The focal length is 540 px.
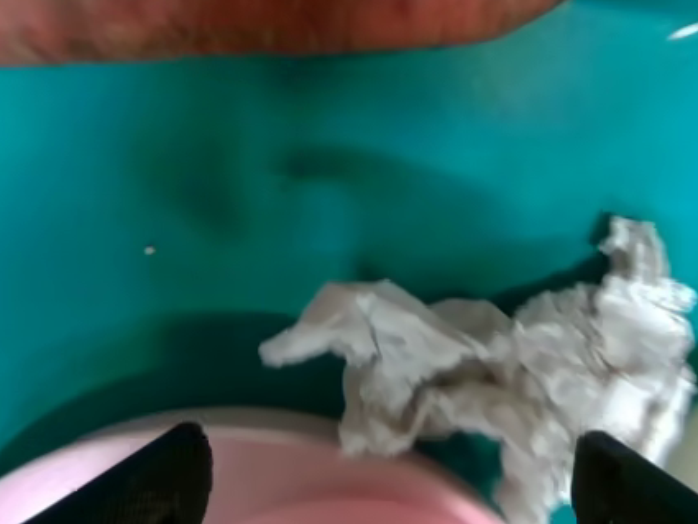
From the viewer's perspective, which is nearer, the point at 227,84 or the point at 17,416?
the point at 227,84

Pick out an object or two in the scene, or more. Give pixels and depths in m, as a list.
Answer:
- crumpled white tissue (524,360): 0.109 m
- pink plate (329,500): 0.128 m
- orange carrot (197,7): 0.090 m

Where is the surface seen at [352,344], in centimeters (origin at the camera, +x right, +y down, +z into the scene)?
(0.1, 1.6, 10.1)

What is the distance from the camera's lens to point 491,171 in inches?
4.60

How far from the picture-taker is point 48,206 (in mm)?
126

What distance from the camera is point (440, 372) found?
0.359 ft

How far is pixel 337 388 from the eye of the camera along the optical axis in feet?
0.458

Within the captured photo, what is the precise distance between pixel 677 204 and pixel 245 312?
106mm

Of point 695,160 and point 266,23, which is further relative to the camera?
point 695,160

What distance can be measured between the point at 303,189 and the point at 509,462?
74 millimetres

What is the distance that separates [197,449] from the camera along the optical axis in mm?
92

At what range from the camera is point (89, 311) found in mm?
136

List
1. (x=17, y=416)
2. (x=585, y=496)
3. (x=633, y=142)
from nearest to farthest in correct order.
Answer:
(x=585, y=496) → (x=633, y=142) → (x=17, y=416)

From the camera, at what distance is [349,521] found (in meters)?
0.126

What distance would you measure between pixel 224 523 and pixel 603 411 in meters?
0.094

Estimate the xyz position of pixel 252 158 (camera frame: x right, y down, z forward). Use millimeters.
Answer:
(-21, -23, 119)

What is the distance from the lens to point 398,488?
12.3cm

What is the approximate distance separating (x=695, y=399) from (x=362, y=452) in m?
0.089
